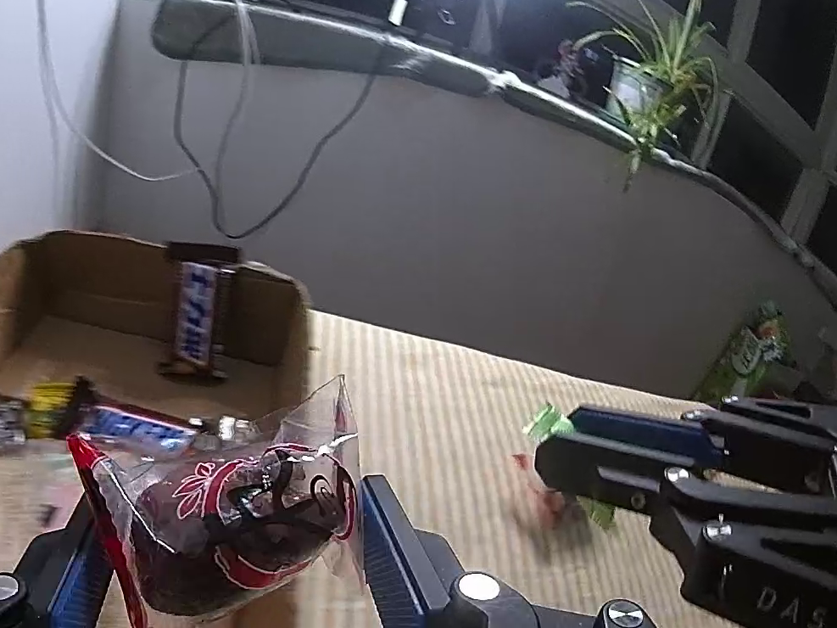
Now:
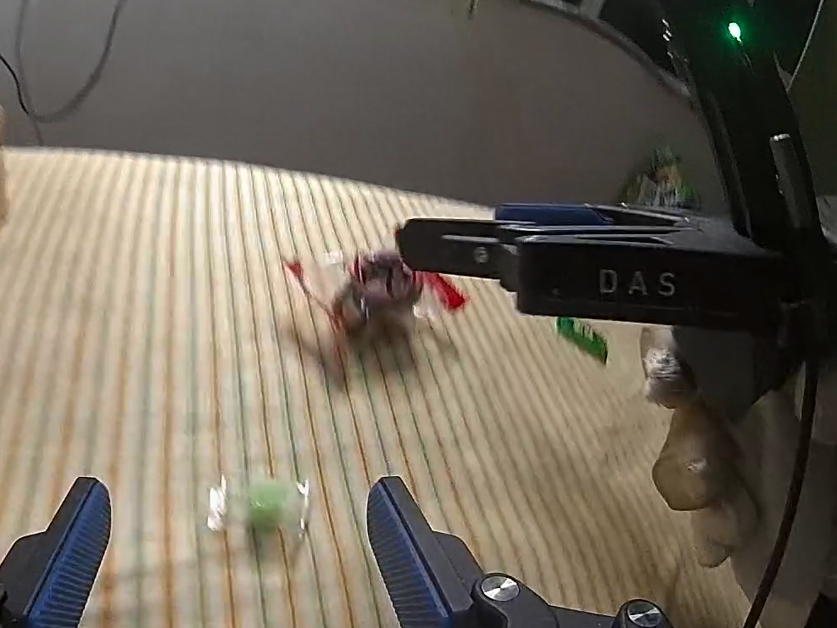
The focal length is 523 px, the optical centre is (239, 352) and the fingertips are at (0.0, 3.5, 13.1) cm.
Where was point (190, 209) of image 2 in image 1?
[429, 390]
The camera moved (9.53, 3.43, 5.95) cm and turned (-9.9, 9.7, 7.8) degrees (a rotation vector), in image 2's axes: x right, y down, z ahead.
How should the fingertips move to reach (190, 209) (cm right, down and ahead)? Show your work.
Match in image 1: (429, 390)
Lens distortion: too large to triangulate
Depth ≈ 28.8 cm
Right of the camera ≈ -2.8 cm
Down from the camera ≈ -8.1 cm
From the fingertips = (right, down, depth) − fingertips = (-2.8, -8.1, 28.8) − (0.0, 3.5, 13.1) = (-2.8, -11.6, 15.7) cm
Between the fingers? no
